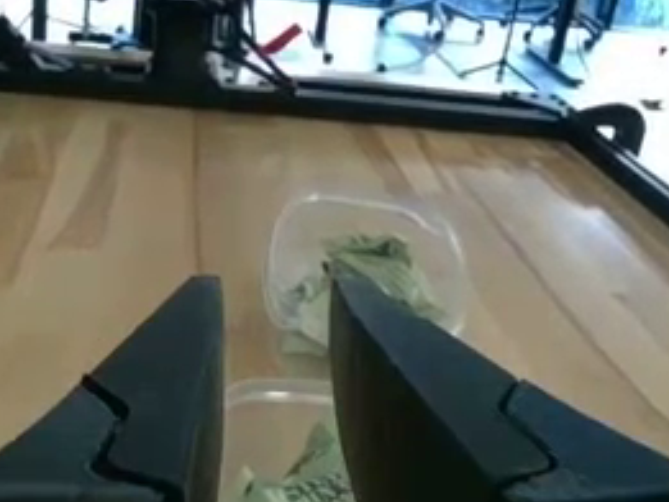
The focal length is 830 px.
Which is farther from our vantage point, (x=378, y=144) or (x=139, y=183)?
(x=378, y=144)

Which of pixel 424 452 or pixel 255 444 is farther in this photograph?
pixel 255 444

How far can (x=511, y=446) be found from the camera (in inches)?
2.67

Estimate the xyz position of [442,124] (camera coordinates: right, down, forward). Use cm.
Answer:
(9.6, -11.7, 77.9)

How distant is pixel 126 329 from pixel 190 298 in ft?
1.061

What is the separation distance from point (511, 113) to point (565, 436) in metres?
0.752

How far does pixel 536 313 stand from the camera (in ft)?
1.628

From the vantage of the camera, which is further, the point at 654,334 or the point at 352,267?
the point at 654,334

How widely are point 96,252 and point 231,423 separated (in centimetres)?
21.8

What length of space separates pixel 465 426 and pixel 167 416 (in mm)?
24

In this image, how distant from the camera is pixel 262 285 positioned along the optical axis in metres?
0.471

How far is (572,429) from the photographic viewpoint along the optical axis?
0.235 feet

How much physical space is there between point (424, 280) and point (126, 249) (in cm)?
17.1

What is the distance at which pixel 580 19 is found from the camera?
435.1 centimetres

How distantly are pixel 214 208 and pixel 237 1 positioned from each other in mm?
245

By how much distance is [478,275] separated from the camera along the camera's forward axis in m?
0.527

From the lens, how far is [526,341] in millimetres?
465

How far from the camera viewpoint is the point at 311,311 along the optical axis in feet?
1.378

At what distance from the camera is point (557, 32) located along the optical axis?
4.225 metres

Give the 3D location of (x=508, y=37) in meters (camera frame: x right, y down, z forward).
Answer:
(0.831, -1.040, 4.125)

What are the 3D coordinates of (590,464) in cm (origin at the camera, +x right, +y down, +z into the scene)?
(1.8, 1.5, 6.6)

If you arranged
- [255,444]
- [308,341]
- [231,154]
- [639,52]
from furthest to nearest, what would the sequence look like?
[639,52] > [231,154] > [308,341] > [255,444]

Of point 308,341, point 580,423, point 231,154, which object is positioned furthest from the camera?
point 231,154
